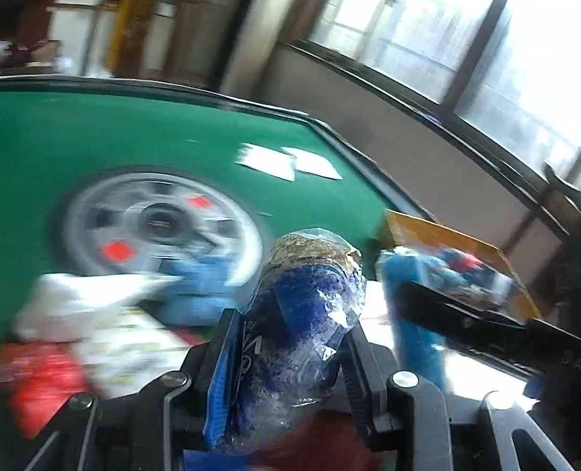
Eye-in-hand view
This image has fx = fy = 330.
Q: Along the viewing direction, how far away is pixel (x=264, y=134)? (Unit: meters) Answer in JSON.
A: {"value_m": 0.604}
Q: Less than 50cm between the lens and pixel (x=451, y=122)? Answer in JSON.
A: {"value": false}
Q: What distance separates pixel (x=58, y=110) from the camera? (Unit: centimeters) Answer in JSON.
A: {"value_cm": 39.3}
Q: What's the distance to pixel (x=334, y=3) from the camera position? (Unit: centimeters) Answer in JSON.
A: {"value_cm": 182.6}
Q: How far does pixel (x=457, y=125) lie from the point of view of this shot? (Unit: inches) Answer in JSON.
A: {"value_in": 47.2}
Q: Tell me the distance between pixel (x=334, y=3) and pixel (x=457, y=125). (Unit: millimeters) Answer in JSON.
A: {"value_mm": 1361}
